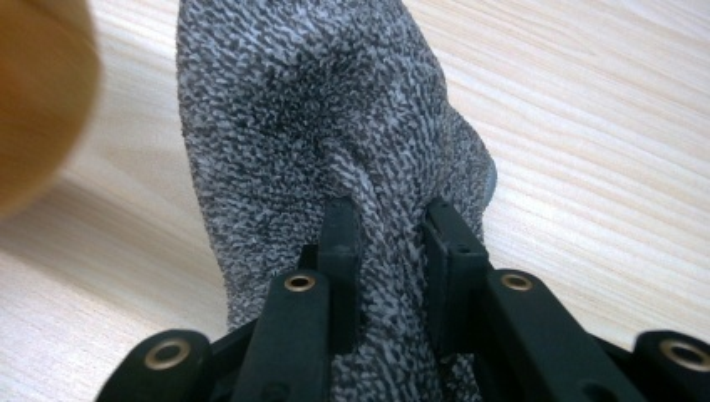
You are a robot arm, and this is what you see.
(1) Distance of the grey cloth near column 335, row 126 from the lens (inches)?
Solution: Estimated at 3.8in.
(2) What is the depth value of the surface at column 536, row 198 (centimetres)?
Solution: Roughly 18.7cm from the viewpoint.
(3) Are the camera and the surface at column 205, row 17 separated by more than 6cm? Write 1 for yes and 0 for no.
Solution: 1
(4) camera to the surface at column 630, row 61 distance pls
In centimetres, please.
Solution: The surface at column 630, row 61 sits about 23.1cm away.
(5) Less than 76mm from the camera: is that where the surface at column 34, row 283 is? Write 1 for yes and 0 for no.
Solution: 0
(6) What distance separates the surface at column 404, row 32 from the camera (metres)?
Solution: Depth: 0.099m.
